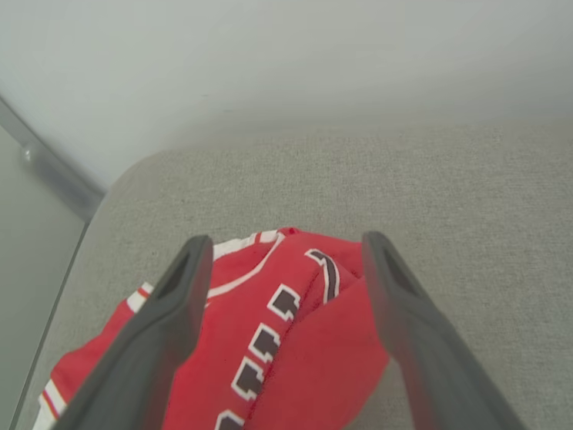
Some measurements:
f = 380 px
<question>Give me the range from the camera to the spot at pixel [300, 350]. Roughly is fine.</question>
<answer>Its depth is about 17 cm.</answer>
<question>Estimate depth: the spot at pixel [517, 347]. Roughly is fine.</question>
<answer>Estimated at 20 cm.</answer>
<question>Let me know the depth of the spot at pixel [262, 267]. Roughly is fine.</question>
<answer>Maybe 19 cm.</answer>
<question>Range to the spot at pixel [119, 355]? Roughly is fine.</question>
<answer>Somewhere near 7 cm.</answer>
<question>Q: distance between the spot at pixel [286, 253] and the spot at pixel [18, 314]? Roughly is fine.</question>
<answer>51 cm</answer>
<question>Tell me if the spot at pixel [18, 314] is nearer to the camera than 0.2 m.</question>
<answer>No</answer>
